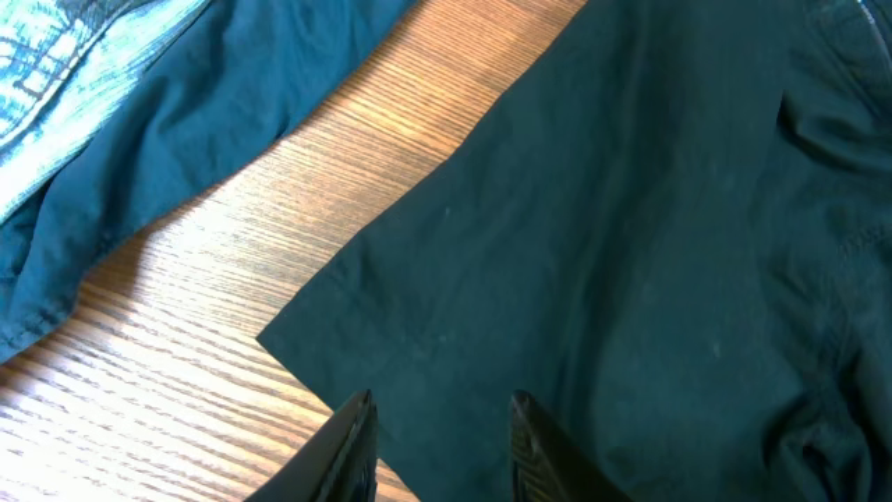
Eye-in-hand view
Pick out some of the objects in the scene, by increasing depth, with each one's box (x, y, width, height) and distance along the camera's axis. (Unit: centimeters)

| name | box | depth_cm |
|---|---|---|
| blue denim garment | [0, 0, 209, 222] | 17.2 |
| dark green cloth | [0, 0, 413, 363] | 21.0 |
| dark green cloth | [259, 0, 633, 501] | 25.5 |

